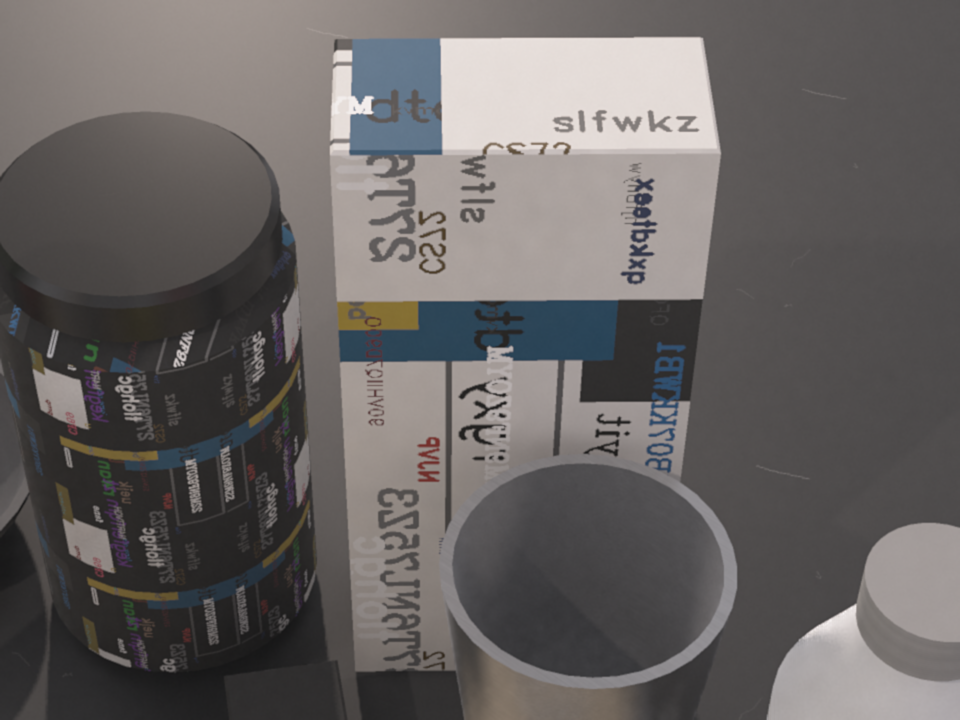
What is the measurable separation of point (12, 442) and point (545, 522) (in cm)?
18.7

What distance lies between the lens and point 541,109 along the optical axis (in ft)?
1.523

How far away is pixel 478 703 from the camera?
497 mm

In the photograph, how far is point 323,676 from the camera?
0.551 metres

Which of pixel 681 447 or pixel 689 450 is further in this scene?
pixel 689 450

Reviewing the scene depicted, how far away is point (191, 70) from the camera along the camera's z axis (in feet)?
2.540

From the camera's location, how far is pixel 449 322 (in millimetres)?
491

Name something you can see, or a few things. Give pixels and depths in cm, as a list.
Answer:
- jar (158, 387): 50.0 cm

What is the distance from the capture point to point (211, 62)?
77.8cm

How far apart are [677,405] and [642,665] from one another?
0.076 meters

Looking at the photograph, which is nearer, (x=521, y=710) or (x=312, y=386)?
(x=521, y=710)

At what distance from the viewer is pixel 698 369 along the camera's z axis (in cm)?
67.2

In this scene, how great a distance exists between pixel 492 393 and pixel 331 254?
210 millimetres

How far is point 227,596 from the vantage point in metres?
0.564

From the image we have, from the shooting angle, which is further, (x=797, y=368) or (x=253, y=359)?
(x=797, y=368)

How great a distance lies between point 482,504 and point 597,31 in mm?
331

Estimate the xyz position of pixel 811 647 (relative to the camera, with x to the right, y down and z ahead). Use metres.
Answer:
(0.071, 0.061, 0.452)

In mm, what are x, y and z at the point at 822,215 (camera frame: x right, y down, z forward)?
(117, -49, 724)
